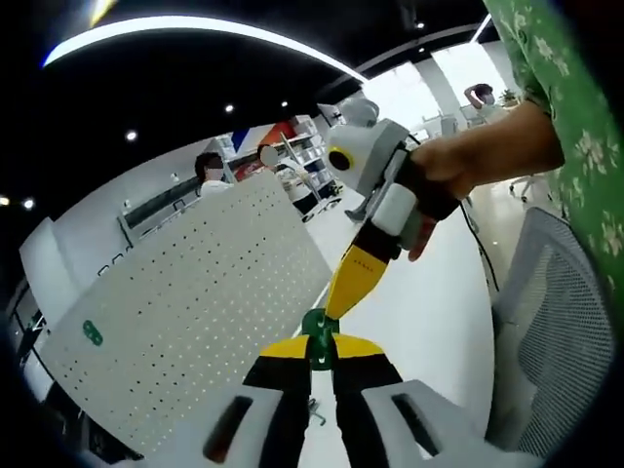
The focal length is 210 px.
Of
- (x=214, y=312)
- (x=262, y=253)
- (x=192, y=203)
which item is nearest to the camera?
(x=214, y=312)

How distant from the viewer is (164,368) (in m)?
0.225

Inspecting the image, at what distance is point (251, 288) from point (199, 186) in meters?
2.925

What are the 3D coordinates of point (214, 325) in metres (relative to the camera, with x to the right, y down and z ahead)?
(-0.191, 0.160, 0.325)

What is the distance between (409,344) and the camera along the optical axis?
0.940 feet

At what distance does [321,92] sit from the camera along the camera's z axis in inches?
166.34

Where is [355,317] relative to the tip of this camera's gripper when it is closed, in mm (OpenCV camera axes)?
(85, 120, 297)

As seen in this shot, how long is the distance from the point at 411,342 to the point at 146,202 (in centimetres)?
244.8

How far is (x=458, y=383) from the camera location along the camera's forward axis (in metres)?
0.175

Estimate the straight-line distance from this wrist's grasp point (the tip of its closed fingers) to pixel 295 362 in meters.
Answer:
0.047

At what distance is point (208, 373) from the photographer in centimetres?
28.2

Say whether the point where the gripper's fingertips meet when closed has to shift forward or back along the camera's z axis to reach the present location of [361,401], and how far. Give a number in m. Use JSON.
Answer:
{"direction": "back", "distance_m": 0.077}

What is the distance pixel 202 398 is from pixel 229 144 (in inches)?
123.10

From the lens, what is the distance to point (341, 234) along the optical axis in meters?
0.919

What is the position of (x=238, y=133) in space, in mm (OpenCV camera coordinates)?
(-1534, -2057, 3430)

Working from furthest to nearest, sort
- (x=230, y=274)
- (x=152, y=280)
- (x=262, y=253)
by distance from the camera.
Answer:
1. (x=262, y=253)
2. (x=230, y=274)
3. (x=152, y=280)

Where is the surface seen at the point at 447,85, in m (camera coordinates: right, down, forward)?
(3.301, -3.905, 3.342)

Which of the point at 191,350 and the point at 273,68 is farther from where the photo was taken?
the point at 273,68

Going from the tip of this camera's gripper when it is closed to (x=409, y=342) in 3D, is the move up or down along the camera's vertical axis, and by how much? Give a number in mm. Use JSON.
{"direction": "down", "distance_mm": 123}

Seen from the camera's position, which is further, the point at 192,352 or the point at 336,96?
the point at 336,96

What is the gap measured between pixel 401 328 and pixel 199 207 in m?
0.445

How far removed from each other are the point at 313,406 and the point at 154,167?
3.275 metres

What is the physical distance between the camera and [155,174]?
215.3cm

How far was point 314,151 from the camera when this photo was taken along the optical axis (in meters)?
4.120

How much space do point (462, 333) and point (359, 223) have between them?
70.9 centimetres

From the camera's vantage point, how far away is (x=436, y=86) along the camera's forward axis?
11.602 ft

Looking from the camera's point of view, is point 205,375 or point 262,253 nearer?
point 205,375
